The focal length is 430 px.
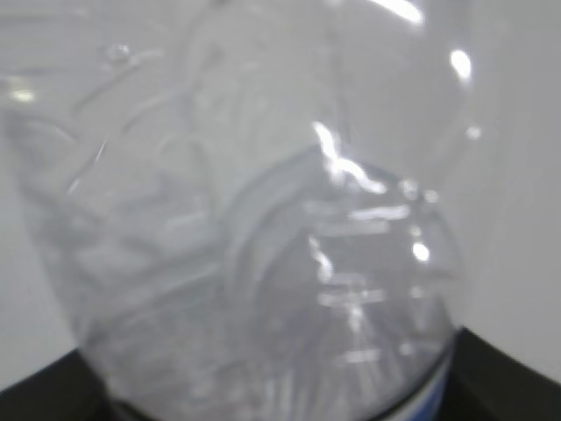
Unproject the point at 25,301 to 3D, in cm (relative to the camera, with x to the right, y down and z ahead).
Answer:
(-16.6, 6.9, 28.0)

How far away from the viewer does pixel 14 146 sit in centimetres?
26.0

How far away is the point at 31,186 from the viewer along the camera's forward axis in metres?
0.26

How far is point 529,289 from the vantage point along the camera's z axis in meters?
0.29

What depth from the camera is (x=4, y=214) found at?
0.27 meters

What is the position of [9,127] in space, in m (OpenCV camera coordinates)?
(-0.164, -0.040, 0.260)

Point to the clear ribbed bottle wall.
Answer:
(264,237)

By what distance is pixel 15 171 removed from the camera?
0.846 ft

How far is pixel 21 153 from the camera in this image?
260mm

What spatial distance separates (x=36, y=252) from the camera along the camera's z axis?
289mm

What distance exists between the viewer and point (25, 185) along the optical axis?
257 millimetres
